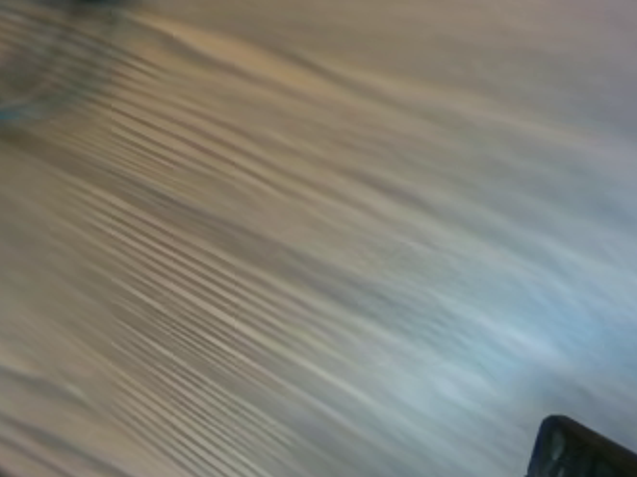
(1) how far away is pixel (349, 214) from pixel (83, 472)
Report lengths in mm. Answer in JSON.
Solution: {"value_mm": 143}
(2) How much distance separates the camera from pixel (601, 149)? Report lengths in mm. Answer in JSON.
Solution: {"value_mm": 204}
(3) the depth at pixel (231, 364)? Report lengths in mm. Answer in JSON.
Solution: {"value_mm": 226}
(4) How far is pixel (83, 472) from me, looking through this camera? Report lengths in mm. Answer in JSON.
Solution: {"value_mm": 236}
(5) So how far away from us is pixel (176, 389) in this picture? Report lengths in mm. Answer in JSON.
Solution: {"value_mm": 231}
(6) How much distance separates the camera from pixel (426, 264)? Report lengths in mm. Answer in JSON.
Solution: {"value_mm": 212}
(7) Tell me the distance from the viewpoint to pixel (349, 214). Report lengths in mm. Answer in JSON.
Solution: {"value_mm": 225}
